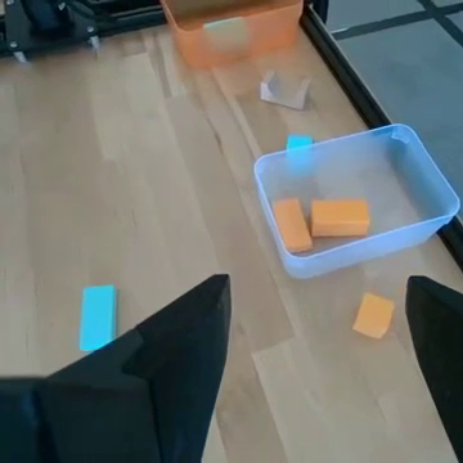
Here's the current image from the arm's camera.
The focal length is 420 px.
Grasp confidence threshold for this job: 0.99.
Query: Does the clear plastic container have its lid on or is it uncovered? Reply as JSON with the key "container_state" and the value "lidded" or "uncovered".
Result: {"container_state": "uncovered"}
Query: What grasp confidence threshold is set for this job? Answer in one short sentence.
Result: The grasp confidence threshold is 0.99.
Query: Width across the loose orange block at (373, 315), please. Report lengths in m.
Result: Around 0.032 m across.
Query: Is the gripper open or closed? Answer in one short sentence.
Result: The gripper is open.
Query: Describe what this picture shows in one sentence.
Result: Dark gripper fingers reach over a wooden surface with orange and blue blocks, a clear plastic container holding two of the orange ones, and an orange bin at the top edge.
